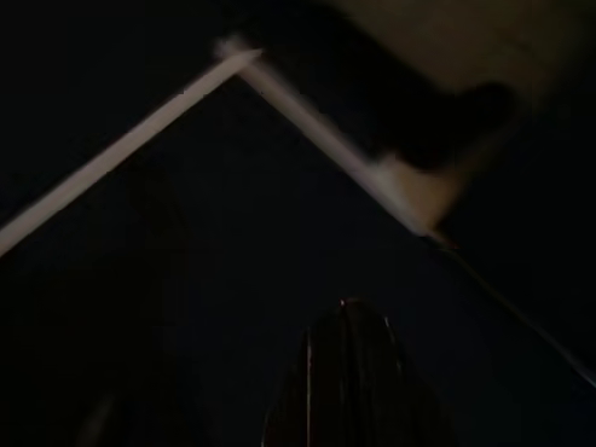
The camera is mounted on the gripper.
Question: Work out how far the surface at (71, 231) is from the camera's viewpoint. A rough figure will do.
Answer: Depth: 47cm.

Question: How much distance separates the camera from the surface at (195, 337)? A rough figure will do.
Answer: I'd estimate 44cm.

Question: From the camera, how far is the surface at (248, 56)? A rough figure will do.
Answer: The surface at (248, 56) sits about 54cm away.

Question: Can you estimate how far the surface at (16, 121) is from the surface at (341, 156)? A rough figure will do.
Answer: 34cm

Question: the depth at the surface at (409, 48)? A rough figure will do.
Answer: Roughly 55cm from the viewpoint.

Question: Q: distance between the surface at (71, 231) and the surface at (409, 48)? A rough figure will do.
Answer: About 41cm apart.

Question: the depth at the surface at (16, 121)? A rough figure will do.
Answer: Depth: 50cm.

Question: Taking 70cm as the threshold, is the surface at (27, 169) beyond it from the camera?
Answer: no

